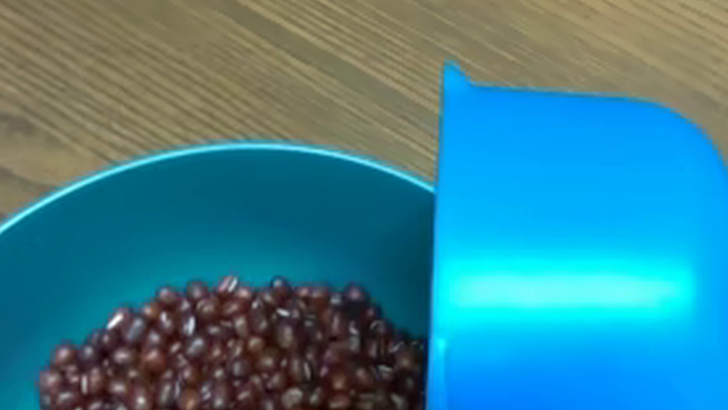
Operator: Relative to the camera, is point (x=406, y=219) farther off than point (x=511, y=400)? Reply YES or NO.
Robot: YES
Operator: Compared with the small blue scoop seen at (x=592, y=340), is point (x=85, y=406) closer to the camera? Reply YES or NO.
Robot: NO
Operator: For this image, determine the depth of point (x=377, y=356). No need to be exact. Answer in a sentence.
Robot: The depth is 0.24 m.
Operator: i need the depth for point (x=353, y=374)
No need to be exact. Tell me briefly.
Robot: Roughly 0.23 m.
